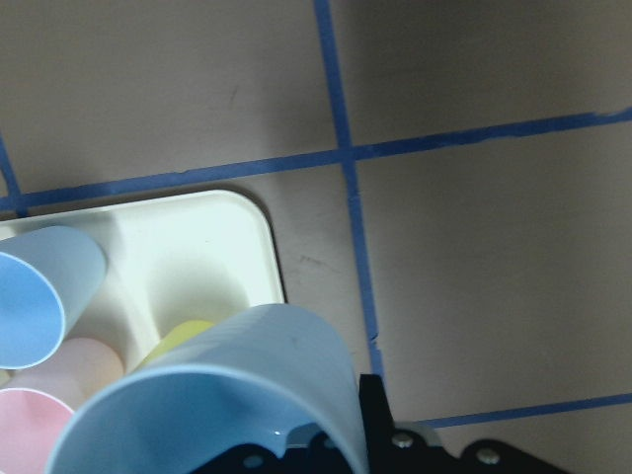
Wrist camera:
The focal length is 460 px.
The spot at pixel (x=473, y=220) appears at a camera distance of 340mm.
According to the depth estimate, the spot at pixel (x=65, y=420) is 294mm from the camera.
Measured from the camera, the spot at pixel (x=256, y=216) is 330mm away.
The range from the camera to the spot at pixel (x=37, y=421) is 293mm.
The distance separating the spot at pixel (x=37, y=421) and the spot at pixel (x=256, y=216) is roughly 194mm.
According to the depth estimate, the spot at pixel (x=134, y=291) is 348mm from the camera.
